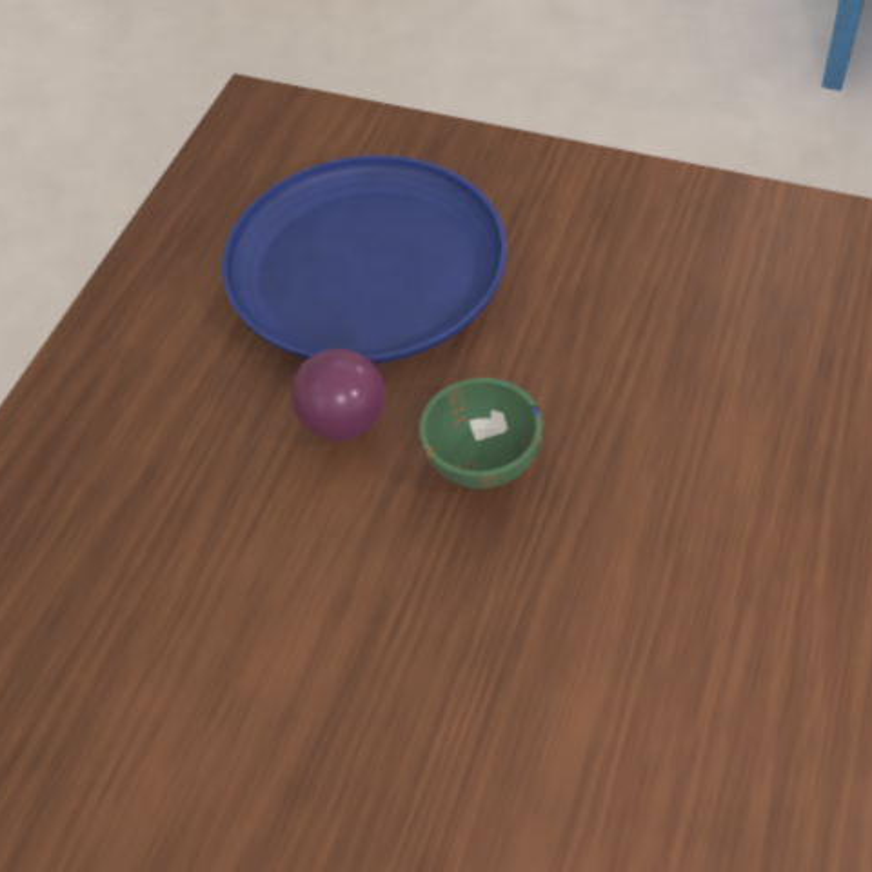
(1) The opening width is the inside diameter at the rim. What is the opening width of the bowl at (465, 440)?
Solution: 0.08m
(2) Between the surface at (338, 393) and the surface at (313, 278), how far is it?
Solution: 0.18m
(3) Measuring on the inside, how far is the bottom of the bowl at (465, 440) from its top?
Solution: 0.03m
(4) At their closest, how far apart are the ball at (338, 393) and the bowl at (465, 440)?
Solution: 0.03m
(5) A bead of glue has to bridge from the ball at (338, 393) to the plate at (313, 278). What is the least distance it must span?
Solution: 0.01m
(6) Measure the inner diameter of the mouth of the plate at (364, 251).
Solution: 0.22m
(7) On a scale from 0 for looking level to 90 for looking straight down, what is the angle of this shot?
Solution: 54°
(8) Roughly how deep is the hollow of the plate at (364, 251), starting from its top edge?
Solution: 0.02m
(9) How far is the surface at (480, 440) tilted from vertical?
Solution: 90°
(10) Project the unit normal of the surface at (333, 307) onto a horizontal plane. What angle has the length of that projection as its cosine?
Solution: 90°
